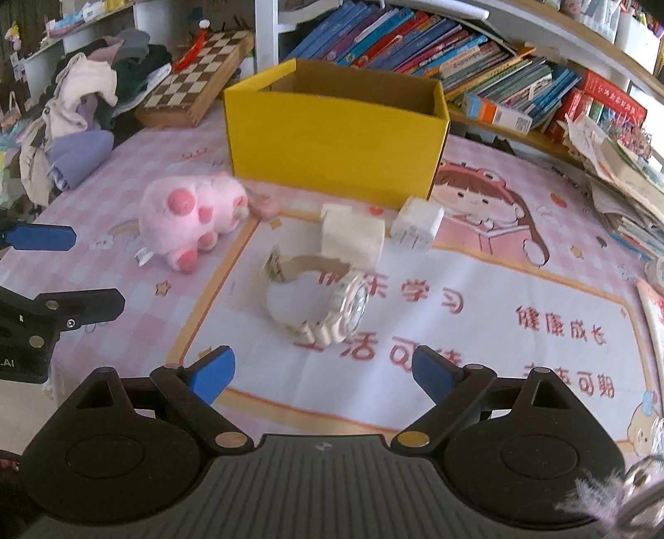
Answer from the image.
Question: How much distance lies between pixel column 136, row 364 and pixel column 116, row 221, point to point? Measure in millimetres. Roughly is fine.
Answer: 201 mm

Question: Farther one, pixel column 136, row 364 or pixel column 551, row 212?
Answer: Pixel column 551, row 212

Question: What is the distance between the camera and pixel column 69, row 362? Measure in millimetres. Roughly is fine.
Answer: 197 mm

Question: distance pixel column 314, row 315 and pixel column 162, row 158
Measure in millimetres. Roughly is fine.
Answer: 361 mm

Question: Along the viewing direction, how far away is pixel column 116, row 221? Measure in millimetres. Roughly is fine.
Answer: 313 mm

